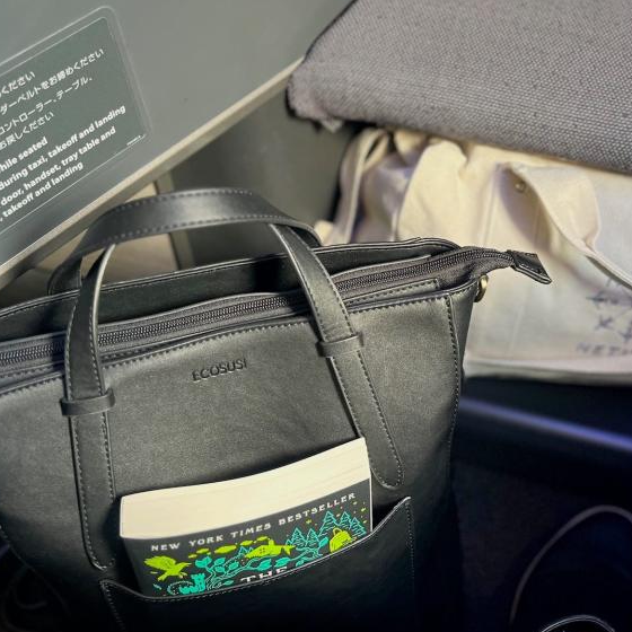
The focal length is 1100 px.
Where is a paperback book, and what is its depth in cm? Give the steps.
Location: (248, 523)
Edges: (129, 554), (370, 491)
Apparent size = √((370 − 129)² + (554 − 491)²) = 249 px
Physical size ≈ 13.8 cm
Depth = focal length × physical size ÷ apparent size = 1100 × 13.8 ÷ 249 = 61.0 cm
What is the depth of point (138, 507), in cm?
59.5
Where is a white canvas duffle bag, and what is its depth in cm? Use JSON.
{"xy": [617, 264], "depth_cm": 74.7}
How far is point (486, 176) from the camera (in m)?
0.766
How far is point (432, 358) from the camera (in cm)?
62.6
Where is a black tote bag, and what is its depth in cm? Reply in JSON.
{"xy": [211, 423], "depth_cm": 60.6}
